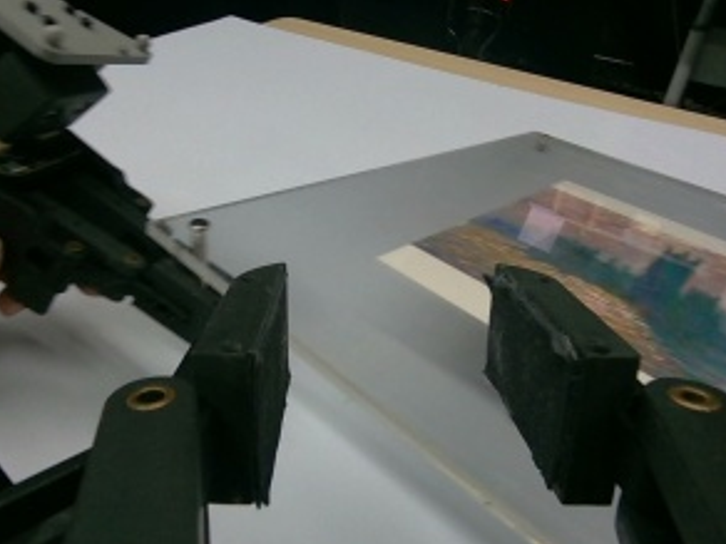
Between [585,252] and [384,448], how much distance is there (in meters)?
0.172

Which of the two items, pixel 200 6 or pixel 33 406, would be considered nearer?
pixel 33 406

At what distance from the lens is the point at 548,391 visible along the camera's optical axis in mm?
78

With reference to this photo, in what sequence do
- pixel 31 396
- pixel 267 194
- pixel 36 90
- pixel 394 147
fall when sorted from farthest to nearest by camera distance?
pixel 394 147 > pixel 267 194 > pixel 31 396 > pixel 36 90

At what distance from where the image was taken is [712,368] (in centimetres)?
24.7

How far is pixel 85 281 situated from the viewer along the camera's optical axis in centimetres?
20.0

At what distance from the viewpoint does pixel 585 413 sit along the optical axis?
0.235ft

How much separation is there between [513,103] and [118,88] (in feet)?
1.278

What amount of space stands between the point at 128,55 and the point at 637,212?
31.0 centimetres

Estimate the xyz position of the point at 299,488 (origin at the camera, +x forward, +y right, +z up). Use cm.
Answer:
(21.6, -2.6, -8.7)

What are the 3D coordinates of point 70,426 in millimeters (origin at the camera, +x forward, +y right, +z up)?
(236, -131, -69)

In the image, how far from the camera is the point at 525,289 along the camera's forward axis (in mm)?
89

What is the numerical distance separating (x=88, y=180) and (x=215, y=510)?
0.478ft

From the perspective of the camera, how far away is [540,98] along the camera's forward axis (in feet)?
1.661

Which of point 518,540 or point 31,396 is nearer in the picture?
point 518,540

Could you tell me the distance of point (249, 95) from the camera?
518 mm

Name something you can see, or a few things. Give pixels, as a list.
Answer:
- panel (341, 237)

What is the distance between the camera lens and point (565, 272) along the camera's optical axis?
303 millimetres
